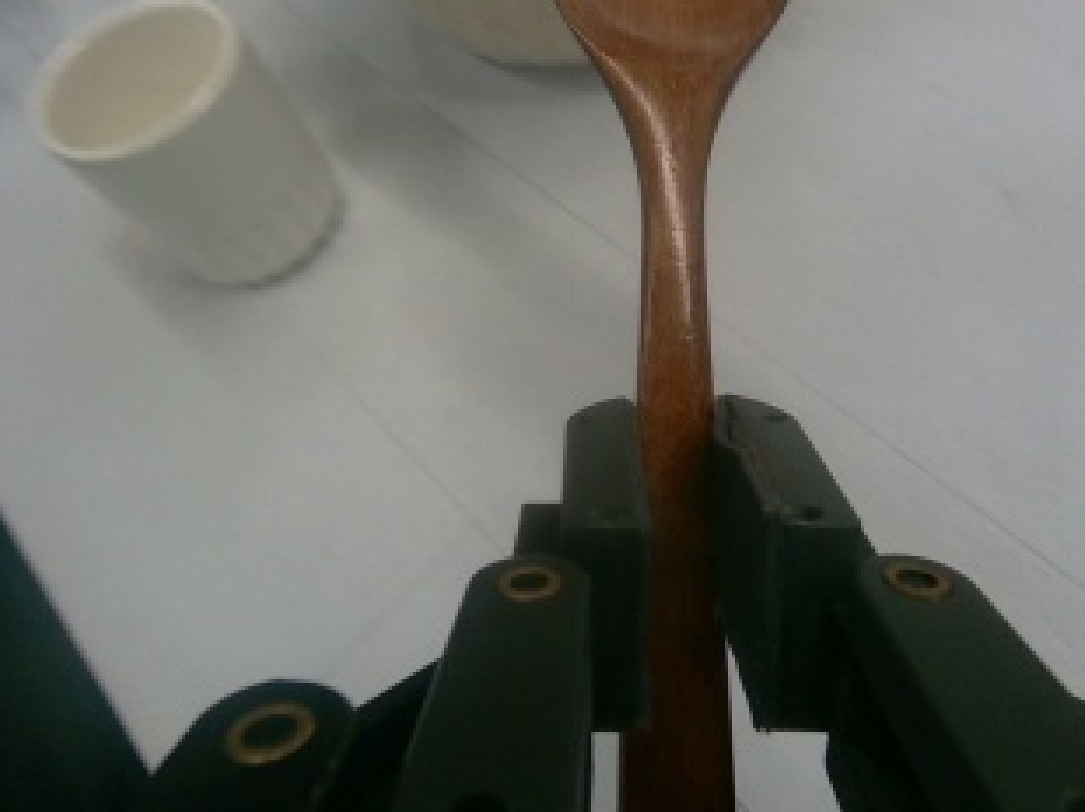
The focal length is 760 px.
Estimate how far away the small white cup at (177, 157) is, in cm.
22.0
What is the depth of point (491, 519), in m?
0.22
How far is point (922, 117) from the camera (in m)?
0.24
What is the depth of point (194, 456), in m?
0.24
